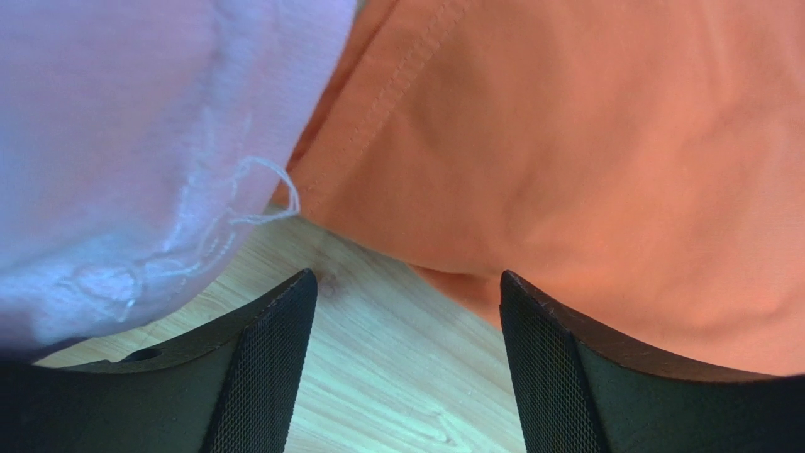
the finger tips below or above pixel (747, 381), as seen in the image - above
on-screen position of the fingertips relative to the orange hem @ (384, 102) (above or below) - below
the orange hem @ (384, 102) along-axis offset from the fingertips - 4.0 centimeters
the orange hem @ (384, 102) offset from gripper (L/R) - 0.8 centimeters left
